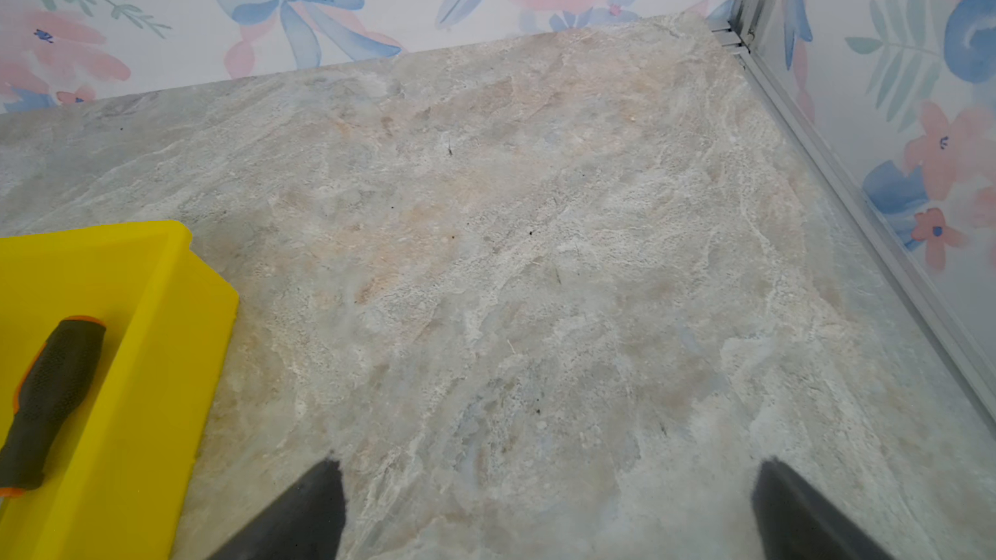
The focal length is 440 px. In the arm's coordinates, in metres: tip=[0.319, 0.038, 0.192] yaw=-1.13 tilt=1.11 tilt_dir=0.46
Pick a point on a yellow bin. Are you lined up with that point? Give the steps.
Yellow bin: pixel (80, 546)
Where the gripper would land if it went straight down: (559, 546)
Error right in the picture: about -0.203 m
Error up in the picture: about -0.002 m
Picture right, in the arm's axes = (cos(yaw), sin(yaw)) = (cos(-1.13), sin(-1.13)) = (0.427, -0.904)
Picture up, in the arm's axes = (-sin(yaw), cos(yaw)) = (0.904, 0.427)
Move = error right * picture right + error up * picture up = -0.203 * (0.427, -0.904) + (-0.002) * (0.904, 0.427) = (-0.088, 0.183) m
Goal = tip + move = (0.319, 0.038) + (-0.088, 0.183) = (0.231, 0.221) m
Length of the move = sqrt((-0.088)^2 + 0.183^2) = 0.203 m
Lined up (within 0.02 m)? 0.203 >= 0.02, so no
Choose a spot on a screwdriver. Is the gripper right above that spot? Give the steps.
Screwdriver: pixel (49, 394)
Where the gripper would land if it went straight down: (559, 546)
Error right in the picture: about -0.302 m
Error up in the picture: about 0.072 m
Picture right, in the arm's axes = (cos(yaw), sin(yaw)) = (cos(-1.13), sin(-1.13)) = (0.427, -0.904)
Picture up, in the arm's axes = (-sin(yaw), cos(yaw)) = (0.904, 0.427)
Move = error right * picture right + error up * picture up = -0.302 * (0.427, -0.904) + 0.072 * (0.904, 0.427) = (-0.064, 0.304) m
Goal = tip + move = (0.319, 0.038) + (-0.064, 0.304) = (0.255, 0.342) m
Length of the move = sqrt((-0.064)^2 + 0.304^2) = 0.311 m
Lined up (within 0.02 m)? 0.311 >= 0.02, so no
